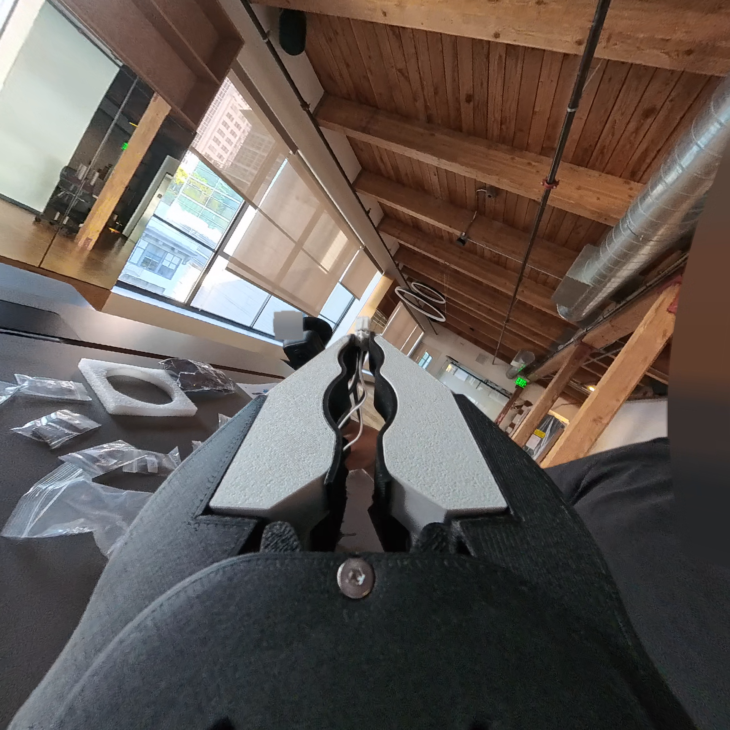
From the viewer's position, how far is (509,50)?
2074 millimetres

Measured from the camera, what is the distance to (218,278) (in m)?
4.166

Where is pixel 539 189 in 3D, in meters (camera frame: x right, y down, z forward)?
(1.504, -1.514, 2.642)

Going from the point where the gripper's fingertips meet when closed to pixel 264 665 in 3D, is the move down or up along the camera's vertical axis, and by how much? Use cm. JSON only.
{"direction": "down", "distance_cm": 5.5}

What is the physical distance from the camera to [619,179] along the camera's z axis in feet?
7.972

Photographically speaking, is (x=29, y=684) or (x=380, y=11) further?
(x=380, y=11)

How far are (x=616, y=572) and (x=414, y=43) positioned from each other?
136.76 inches

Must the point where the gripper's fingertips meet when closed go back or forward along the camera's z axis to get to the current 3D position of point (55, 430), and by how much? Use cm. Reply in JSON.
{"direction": "forward", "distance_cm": 15.3}

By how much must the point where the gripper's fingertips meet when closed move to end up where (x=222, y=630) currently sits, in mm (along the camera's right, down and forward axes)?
(-20, 53, -108)

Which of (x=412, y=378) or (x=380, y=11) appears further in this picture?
(x=380, y=11)

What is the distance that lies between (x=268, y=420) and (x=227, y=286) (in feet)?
15.770

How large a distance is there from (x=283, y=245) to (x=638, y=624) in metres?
4.873

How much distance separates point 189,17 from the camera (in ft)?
7.864

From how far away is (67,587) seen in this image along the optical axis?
207mm

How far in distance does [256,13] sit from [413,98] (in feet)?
5.026

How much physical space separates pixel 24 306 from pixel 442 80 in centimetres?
331.9

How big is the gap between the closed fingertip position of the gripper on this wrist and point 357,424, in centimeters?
22.6

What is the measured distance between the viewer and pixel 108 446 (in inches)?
12.93

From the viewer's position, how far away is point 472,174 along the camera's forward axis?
293.4 centimetres

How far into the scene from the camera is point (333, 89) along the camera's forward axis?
11.414ft

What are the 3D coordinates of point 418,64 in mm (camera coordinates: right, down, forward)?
(445, -2523, 2571)

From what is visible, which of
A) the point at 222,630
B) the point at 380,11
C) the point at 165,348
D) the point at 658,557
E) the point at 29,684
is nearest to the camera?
the point at 222,630

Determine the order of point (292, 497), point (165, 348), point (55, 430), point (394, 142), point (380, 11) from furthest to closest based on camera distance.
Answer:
point (394, 142) > point (380, 11) > point (165, 348) > point (55, 430) > point (292, 497)

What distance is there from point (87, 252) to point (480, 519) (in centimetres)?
336.5

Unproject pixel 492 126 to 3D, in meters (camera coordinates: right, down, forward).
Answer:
(1.117, -2.099, 2.691)

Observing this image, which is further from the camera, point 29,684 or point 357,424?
point 357,424

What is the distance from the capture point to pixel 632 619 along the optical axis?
235 mm
